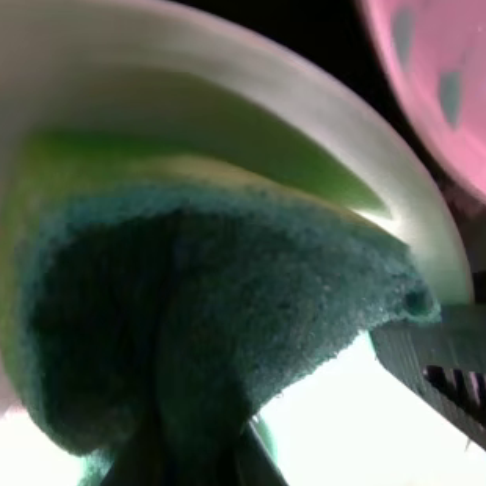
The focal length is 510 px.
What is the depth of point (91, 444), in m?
0.093
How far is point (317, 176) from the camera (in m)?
0.094
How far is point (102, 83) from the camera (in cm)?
7.7
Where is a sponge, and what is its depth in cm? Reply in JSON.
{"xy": [187, 279], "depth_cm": 8.4}
